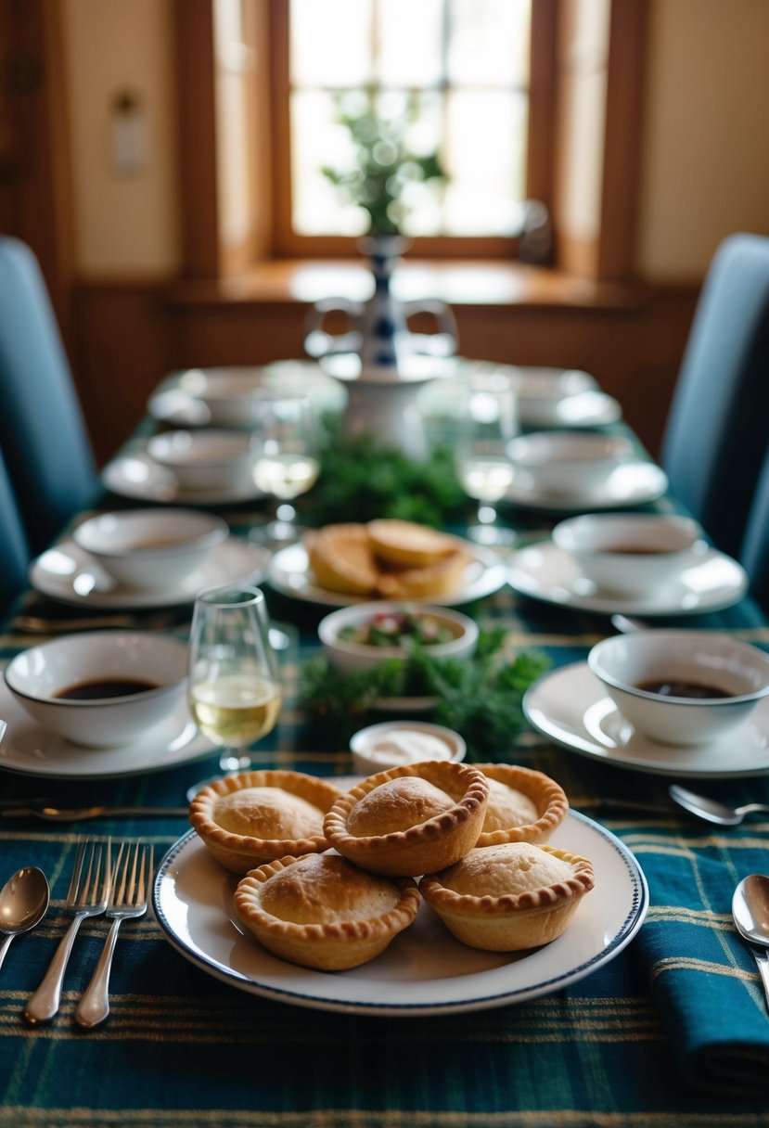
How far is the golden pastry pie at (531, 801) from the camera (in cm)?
81.6
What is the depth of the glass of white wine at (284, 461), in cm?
172.6
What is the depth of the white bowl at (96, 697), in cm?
110.1
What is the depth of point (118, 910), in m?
0.812
